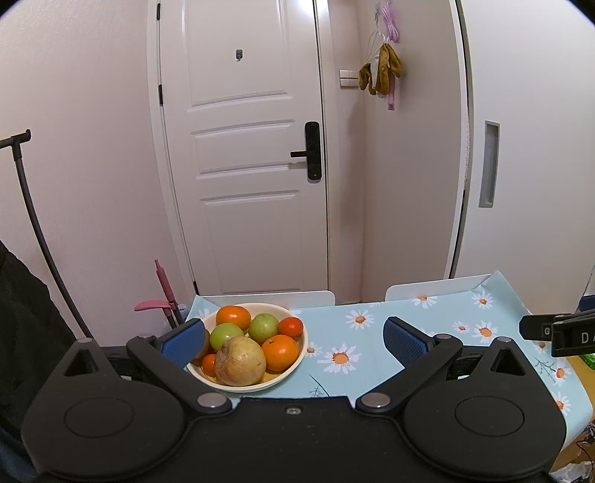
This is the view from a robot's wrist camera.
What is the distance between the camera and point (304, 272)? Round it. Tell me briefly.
Close to 150 centimeters.
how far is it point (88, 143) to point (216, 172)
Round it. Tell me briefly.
Straight line: 66 centimeters.
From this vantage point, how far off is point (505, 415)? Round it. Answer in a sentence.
I'd say 4 centimeters.
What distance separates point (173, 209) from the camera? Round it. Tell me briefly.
Around 132 centimeters.
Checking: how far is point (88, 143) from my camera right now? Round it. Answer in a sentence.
It's 67 centimeters away.
